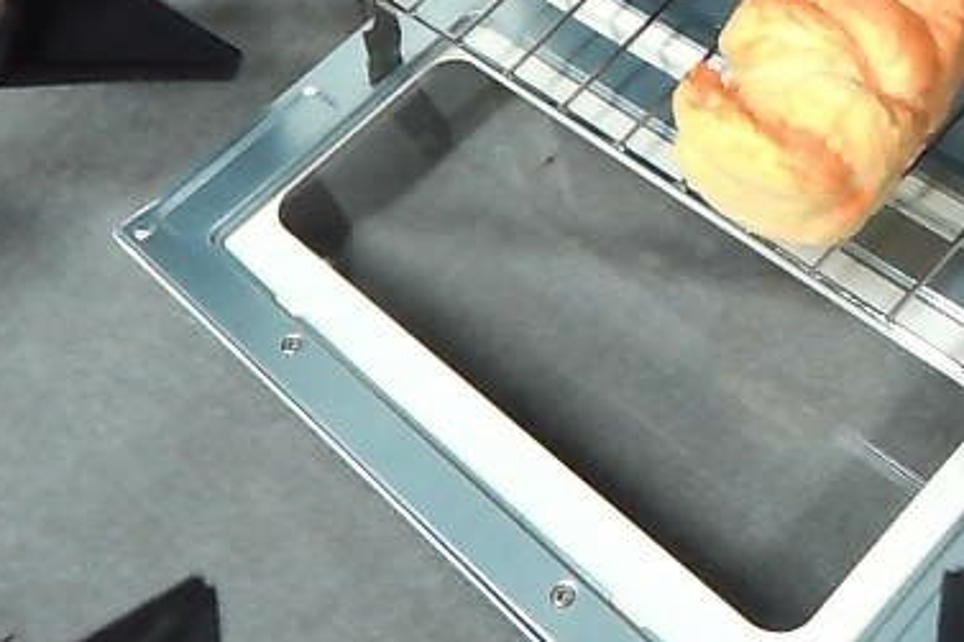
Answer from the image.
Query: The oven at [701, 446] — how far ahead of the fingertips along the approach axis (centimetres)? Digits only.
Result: 22.4
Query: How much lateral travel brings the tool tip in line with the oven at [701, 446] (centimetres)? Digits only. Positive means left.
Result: -3.9
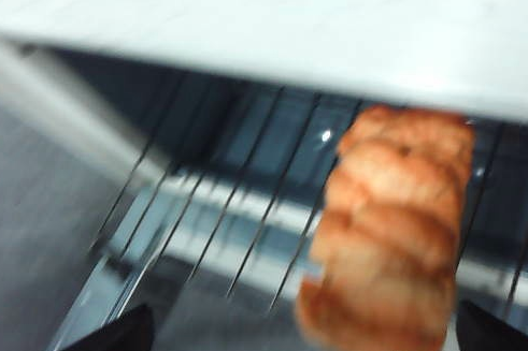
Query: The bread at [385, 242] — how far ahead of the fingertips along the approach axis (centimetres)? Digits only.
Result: 4.5
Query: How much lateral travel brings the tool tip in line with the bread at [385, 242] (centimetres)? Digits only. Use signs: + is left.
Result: -2.7
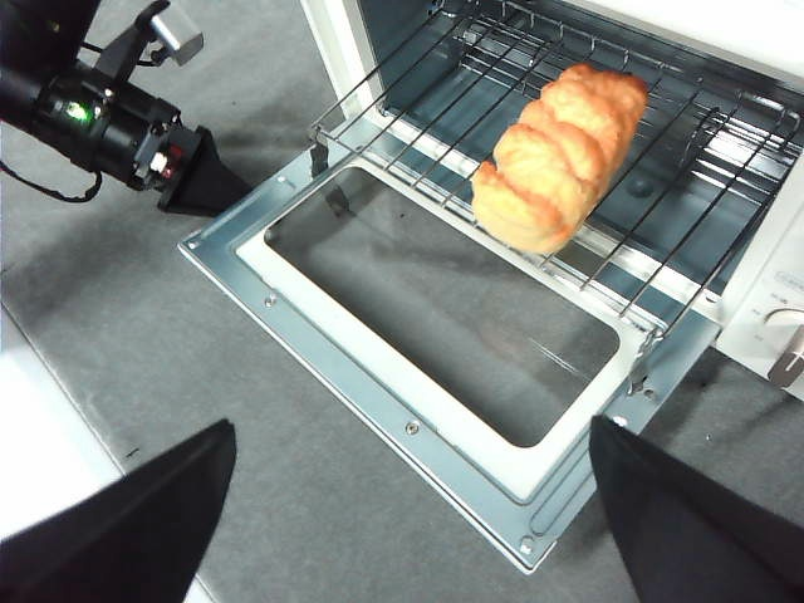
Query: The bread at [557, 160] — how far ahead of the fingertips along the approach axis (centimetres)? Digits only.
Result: 17.0
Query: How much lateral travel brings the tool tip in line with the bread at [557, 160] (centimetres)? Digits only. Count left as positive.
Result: -6.8
